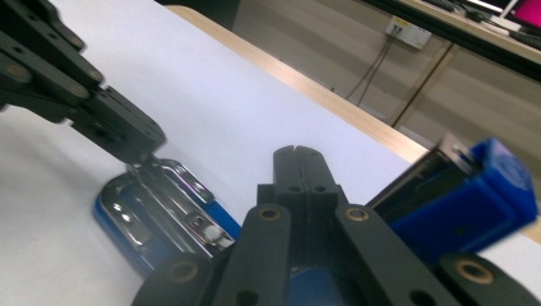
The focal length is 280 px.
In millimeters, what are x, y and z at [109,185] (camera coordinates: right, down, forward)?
(-91, 19, 157)

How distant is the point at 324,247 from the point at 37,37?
15.8 centimetres

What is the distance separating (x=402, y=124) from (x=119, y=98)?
4.710 feet

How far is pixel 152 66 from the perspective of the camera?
29.3 cm

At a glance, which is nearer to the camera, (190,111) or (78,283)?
(78,283)

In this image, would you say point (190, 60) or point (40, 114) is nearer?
point (40, 114)

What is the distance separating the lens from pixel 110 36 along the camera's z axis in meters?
0.314

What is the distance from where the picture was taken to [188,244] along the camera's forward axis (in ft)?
0.464

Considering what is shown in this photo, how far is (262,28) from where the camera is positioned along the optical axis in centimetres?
147.4

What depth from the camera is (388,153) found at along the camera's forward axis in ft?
0.990

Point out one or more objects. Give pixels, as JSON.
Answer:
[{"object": "raised blue top cover", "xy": [471, 196]}]

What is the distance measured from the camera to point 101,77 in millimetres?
144

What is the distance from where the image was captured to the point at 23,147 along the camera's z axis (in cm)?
17.7

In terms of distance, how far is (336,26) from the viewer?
1286 millimetres

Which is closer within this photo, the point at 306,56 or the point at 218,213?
the point at 218,213

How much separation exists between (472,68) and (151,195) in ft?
4.529

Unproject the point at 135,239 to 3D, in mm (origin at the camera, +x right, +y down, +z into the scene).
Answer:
(-69, 44, 141)

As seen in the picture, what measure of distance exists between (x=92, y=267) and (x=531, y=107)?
1505mm
